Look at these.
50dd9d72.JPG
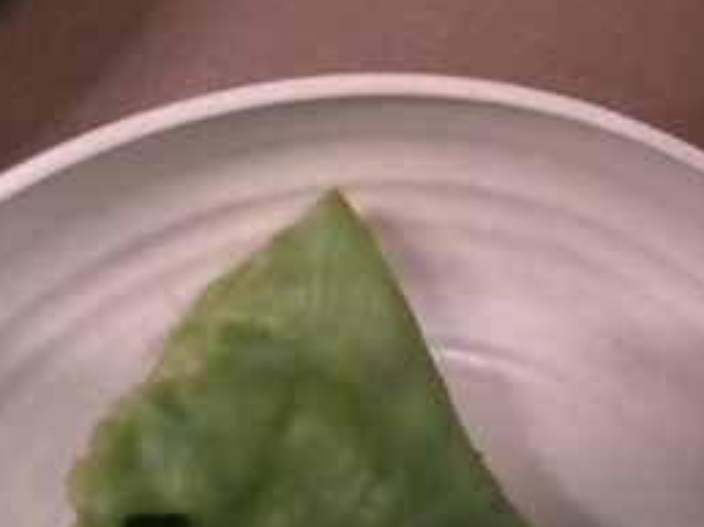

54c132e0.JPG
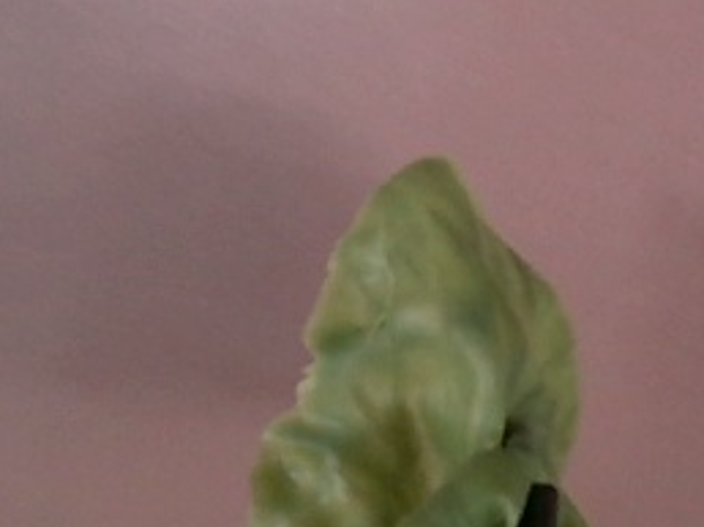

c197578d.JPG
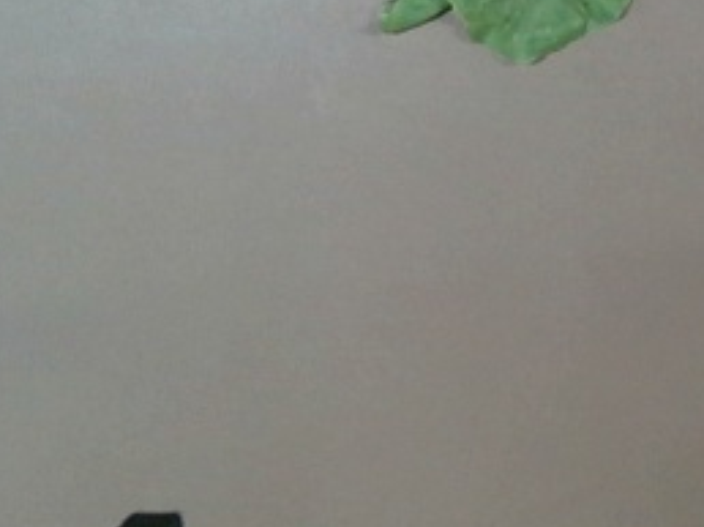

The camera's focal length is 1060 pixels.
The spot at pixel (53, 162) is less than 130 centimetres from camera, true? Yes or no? Yes.
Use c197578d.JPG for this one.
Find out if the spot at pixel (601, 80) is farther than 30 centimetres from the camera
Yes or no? Yes.
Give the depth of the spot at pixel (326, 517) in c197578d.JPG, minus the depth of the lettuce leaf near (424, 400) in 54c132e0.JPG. 52.9 centimetres.
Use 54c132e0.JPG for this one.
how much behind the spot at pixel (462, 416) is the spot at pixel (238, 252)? 19.6 centimetres.
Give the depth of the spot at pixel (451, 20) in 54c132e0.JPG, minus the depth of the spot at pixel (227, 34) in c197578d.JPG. -30.4 centimetres.
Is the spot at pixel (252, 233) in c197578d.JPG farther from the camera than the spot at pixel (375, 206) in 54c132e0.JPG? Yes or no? Yes.
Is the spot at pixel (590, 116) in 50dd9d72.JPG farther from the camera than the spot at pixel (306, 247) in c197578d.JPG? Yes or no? No.
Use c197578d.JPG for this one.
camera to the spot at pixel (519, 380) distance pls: 64.0 centimetres.
